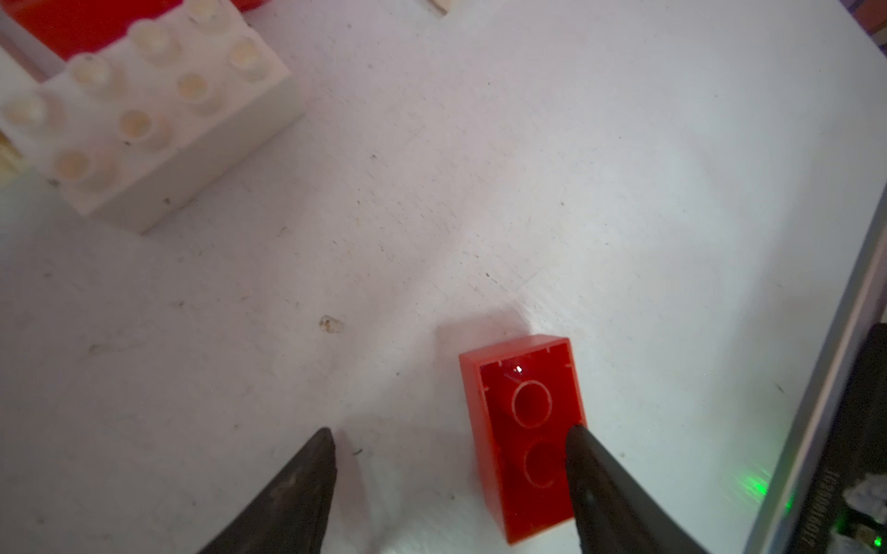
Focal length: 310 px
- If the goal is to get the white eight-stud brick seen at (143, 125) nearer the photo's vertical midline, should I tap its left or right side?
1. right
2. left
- 2. left
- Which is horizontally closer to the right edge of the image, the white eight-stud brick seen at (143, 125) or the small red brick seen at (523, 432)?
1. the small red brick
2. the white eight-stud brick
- 1. the small red brick
